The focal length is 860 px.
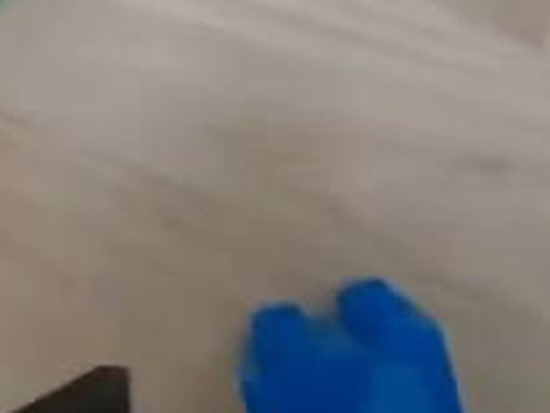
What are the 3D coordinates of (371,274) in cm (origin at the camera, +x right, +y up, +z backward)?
(1.8, -1.3, -15.8)

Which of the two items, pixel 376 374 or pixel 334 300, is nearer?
pixel 376 374

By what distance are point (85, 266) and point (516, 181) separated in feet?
0.263

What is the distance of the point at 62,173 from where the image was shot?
15.3 centimetres

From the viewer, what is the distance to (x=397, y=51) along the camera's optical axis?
0.154 meters

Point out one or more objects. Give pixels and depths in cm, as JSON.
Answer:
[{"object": "small blue block", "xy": [350, 395], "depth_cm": 12.5}]

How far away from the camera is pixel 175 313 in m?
0.156

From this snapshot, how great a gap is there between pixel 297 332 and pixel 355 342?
1.3cm

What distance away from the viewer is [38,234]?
0.154 m

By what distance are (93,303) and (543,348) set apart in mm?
84

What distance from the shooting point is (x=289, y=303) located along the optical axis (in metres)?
0.156

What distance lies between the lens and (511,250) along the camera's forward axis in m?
0.158

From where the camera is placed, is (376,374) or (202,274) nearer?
(376,374)

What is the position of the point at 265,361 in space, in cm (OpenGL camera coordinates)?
(-0.1, -2.4, -13.2)

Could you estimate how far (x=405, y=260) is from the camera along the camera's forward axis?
158 millimetres

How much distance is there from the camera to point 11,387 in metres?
0.156

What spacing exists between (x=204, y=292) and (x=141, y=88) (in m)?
0.038
